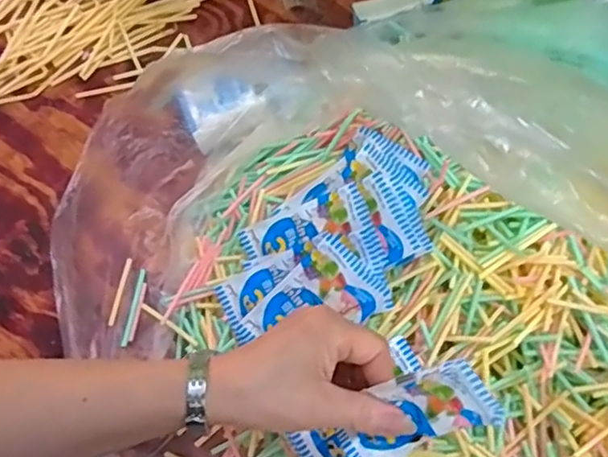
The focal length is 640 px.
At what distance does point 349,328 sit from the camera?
0.370 metres

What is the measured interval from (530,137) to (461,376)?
0.140 meters

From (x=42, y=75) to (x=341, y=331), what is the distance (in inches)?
16.12

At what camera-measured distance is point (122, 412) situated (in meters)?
0.361

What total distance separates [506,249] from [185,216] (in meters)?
0.259

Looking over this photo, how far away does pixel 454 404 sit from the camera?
358 millimetres

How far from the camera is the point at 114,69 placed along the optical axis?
1.975ft

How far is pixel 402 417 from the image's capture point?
37.4cm

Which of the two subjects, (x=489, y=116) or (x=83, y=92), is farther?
(x=83, y=92)

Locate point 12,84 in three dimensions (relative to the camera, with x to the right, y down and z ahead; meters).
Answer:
(-0.276, -0.136, 0.594)

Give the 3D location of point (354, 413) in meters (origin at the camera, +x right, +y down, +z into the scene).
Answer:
(0.029, 0.107, 0.370)

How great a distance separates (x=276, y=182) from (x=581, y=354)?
26.1 centimetres

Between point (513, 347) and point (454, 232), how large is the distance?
9.1 centimetres

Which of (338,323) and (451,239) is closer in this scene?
(338,323)

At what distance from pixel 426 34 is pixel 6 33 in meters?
0.399

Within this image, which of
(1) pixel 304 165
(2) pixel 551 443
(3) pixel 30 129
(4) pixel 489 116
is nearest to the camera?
(4) pixel 489 116

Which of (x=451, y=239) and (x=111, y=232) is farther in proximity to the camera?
(x=111, y=232)

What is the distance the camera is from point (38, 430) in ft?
1.170

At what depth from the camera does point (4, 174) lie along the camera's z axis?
57.4cm

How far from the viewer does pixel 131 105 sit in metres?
0.506

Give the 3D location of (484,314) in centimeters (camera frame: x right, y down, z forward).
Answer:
(13.0, 6.2, 46.3)

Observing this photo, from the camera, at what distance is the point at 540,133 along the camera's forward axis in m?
0.360

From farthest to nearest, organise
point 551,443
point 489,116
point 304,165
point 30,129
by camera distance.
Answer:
point 30,129 > point 304,165 > point 551,443 > point 489,116
